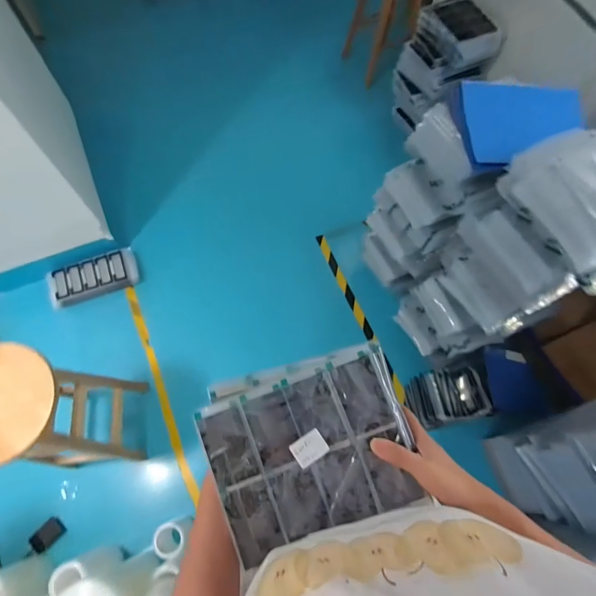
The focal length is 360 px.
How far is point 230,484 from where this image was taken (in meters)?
0.40

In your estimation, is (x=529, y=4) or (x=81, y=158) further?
(x=81, y=158)

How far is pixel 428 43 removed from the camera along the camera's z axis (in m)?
1.64

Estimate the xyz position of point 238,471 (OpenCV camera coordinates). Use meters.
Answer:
(-0.071, 0.205, 0.403)

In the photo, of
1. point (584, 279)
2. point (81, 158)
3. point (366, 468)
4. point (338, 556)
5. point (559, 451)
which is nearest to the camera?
point (338, 556)

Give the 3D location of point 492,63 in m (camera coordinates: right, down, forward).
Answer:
(0.809, -0.968, 1.635)

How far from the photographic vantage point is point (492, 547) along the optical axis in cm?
24.0

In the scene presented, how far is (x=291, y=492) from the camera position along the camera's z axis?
402mm

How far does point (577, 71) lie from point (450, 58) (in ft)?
1.50

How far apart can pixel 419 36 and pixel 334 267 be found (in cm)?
102.7

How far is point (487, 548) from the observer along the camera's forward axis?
0.787 ft

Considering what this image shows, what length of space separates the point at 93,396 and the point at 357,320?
1149 mm

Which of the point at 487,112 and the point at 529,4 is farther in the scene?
the point at 529,4

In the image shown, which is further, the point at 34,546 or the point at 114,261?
the point at 114,261

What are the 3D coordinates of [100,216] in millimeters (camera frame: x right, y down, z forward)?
(-834, -334, 1514)

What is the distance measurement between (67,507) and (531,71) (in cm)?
242.7

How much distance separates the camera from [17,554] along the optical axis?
121.7 cm

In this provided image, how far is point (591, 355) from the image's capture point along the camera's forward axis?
1.30m

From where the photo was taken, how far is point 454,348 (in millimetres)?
1258

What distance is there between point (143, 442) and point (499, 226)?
1393mm

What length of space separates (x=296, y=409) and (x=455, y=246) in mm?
1023

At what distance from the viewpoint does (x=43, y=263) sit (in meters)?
1.53

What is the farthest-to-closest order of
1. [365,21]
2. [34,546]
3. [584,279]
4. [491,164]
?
[365,21] → [34,546] → [491,164] → [584,279]
